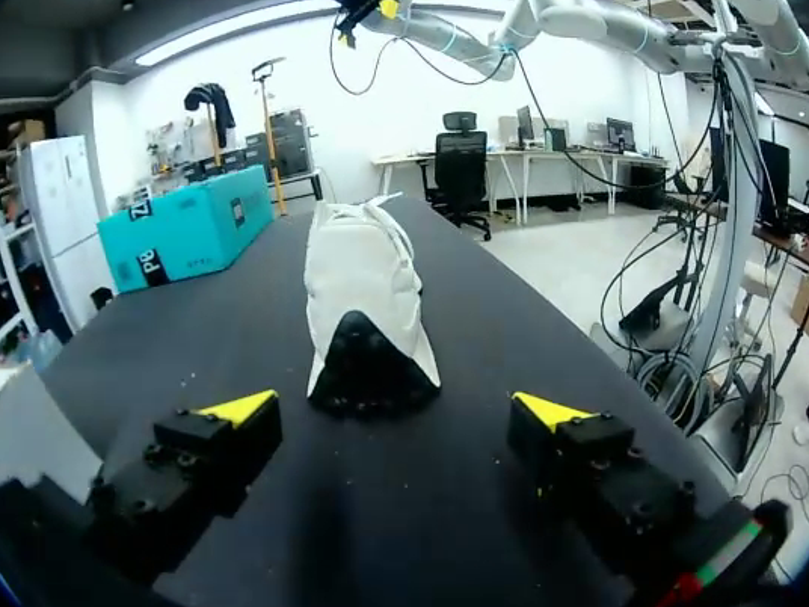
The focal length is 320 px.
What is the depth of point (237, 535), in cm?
11.5
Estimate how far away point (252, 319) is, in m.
0.330
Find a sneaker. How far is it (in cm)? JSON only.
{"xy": [375, 363], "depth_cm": 18.1}
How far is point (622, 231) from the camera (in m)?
2.644
